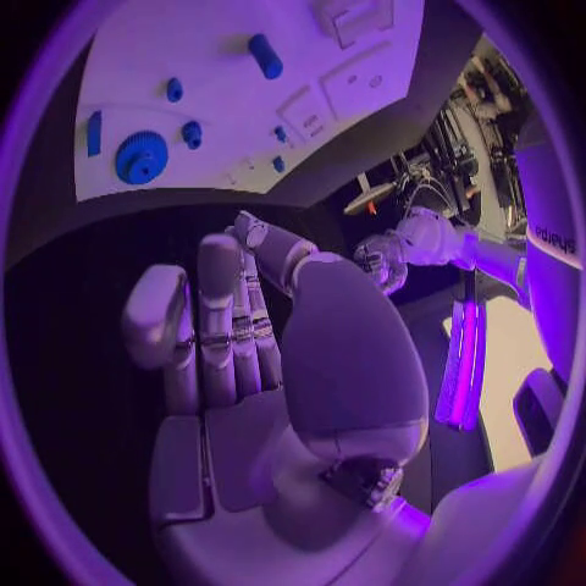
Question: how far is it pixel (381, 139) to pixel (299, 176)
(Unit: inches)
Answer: 10.3

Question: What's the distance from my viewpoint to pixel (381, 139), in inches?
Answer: 13.8

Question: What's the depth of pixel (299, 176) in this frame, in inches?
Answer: 15.9

